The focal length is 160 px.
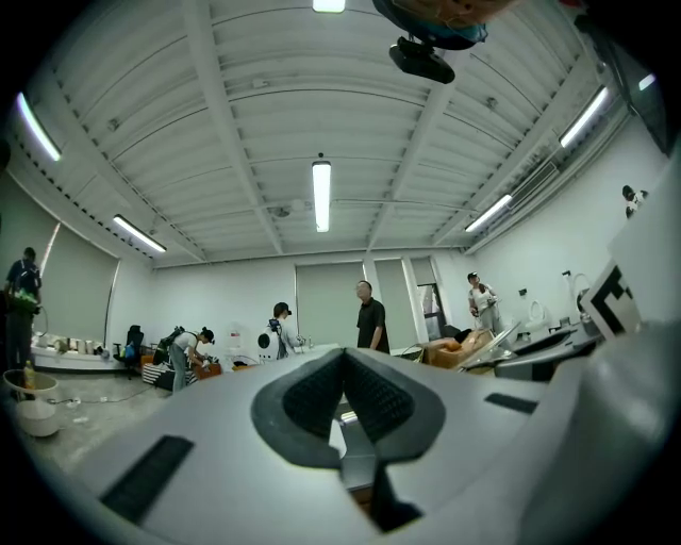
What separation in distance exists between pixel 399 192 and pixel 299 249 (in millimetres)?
2160

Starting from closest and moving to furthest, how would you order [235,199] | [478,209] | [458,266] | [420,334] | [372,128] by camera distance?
[372,128], [235,199], [478,209], [420,334], [458,266]

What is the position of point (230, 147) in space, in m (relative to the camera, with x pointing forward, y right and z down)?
(1.087, -1.026, -1.150)

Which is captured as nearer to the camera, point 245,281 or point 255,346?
point 255,346

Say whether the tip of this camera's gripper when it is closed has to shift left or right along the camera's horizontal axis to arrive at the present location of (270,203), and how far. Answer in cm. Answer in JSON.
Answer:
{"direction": "left", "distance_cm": 91.2}

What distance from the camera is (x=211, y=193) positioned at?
1669 mm

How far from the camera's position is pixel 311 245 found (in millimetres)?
3283

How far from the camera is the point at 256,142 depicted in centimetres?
124.7

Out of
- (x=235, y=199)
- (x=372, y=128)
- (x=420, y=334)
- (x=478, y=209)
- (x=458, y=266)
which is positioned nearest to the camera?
(x=372, y=128)

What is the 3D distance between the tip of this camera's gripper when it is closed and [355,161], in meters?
2.041

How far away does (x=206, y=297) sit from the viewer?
2834mm

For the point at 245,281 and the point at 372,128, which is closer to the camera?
the point at 372,128

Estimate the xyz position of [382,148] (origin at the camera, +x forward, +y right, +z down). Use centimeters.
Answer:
(150.0, 45.7, -136.8)

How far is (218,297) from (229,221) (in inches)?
65.46

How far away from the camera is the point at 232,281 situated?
3048mm

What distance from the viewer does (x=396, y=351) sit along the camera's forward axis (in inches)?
101.33

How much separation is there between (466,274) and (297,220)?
4.319m

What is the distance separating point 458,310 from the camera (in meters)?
3.281

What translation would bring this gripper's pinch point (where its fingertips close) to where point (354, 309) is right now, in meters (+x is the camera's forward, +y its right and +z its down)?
(3.120, 0.270, 0.722)

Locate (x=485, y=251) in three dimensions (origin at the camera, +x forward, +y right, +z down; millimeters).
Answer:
(3472, 3909, -535)

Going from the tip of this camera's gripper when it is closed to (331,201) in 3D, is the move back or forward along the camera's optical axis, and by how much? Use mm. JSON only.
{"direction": "forward", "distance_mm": 1877}

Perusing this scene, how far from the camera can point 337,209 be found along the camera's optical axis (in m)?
2.431

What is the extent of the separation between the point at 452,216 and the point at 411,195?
1303 mm

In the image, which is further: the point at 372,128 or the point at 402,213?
the point at 402,213

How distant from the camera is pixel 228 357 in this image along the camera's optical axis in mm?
2350

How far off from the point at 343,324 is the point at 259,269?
6.888ft

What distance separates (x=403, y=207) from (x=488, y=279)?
3.328 metres
